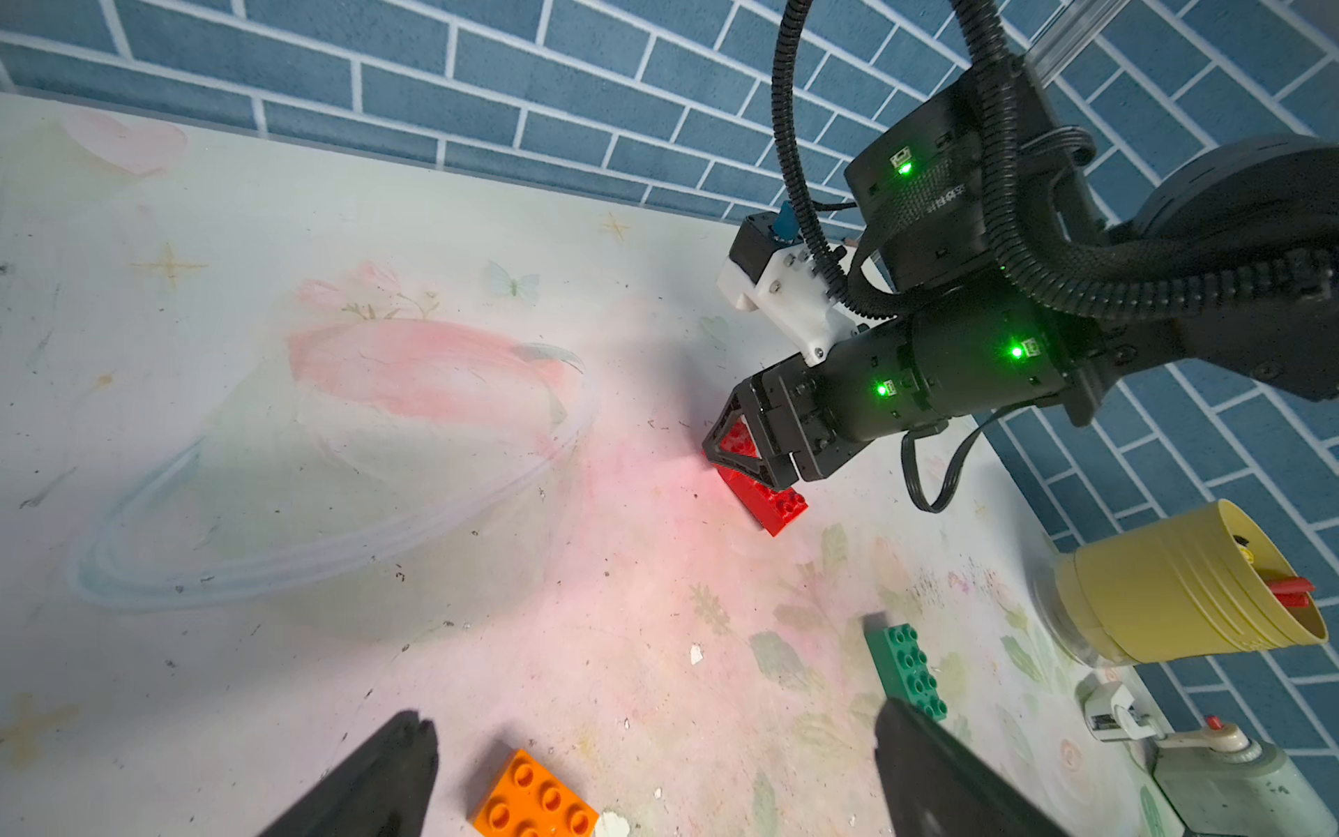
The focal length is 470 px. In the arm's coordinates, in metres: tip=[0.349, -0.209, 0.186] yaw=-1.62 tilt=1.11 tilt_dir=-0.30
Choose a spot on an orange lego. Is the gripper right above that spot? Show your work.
Orange lego: at (536, 800)
Spot straight below the gripper: (490, 750)
Gap right in the picture ~ 0.019 m
Gap up in the picture ~ -0.018 m
Picture right, in the arm's axes = (cos(yaw), sin(yaw)) = (cos(-1.62), sin(-1.62)) = (-0.049, -0.999)
Picture up, in the arm's axes = (-sin(yaw), cos(yaw)) = (0.999, -0.049)
Move = gap right * picture right + gap up * picture up = 0.019 * (-0.049, -0.999) + (-0.018) * (0.999, -0.049) = (-0.019, -0.018) m
Goal = tip + move = (0.349, -0.209) + (-0.019, -0.018) = (0.330, -0.227) m
Length of the move = sqrt((-0.019)**2 + (-0.018)**2) = 0.026 m
Lined up (within 0.02 m)? 0.026 >= 0.02, so no
